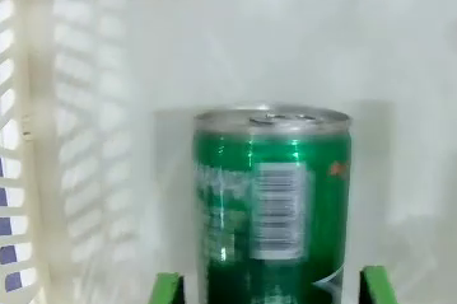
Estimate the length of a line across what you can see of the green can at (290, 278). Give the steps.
True size ≈ 4.4 cm
Edge pixels: (200, 278), (341, 278)
Apparent size = 341 - 200 = 141 px
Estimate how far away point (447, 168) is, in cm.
18.4
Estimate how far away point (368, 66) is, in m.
0.172
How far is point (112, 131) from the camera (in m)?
0.173
